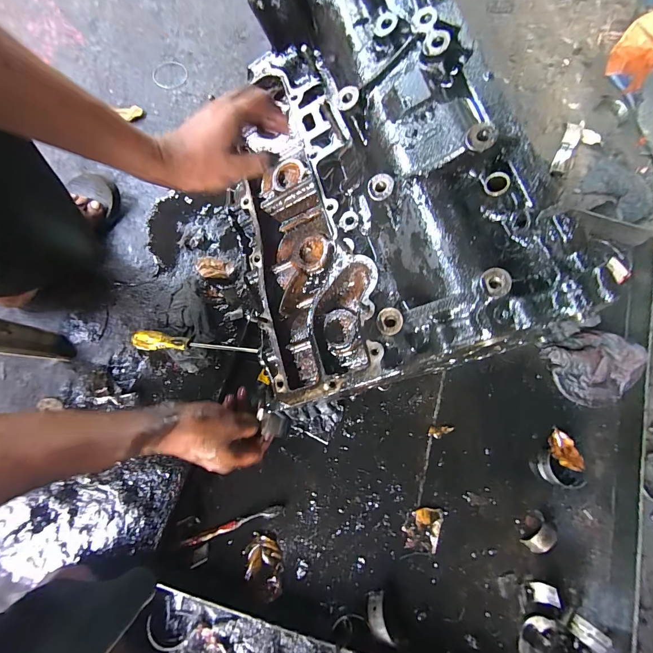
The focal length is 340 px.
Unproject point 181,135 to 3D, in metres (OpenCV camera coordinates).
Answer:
(-0.134, -0.176, 0.311)

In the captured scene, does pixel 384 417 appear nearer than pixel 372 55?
No

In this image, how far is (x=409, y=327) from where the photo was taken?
30.2cm

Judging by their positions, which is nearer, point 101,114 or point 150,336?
point 101,114

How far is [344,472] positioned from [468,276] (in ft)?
1.353

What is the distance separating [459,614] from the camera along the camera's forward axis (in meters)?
0.527

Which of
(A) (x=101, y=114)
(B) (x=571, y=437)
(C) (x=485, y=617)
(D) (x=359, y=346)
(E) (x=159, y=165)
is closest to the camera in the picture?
(A) (x=101, y=114)

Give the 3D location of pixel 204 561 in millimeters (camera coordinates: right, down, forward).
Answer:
(-178, 341, 495)

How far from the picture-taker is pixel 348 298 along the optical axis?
0.403 meters

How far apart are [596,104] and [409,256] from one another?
91.3 centimetres

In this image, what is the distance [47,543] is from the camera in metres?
0.517

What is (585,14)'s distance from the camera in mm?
946

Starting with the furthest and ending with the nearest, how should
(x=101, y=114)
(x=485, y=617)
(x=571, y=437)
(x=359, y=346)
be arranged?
(x=571, y=437) > (x=485, y=617) > (x=359, y=346) > (x=101, y=114)

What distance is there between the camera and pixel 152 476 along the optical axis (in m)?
0.548

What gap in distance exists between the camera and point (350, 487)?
559mm

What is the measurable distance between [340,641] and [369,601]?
0.069 metres

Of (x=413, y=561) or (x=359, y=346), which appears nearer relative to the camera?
(x=359, y=346)

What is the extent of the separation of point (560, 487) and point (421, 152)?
1.924ft

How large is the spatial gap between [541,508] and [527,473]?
0.181ft

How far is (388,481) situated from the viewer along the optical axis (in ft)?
1.855

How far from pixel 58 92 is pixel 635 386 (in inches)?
34.88

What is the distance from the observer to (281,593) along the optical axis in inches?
20.14

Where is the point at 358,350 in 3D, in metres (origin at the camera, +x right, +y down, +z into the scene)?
(0.035, 0.027, 0.379)
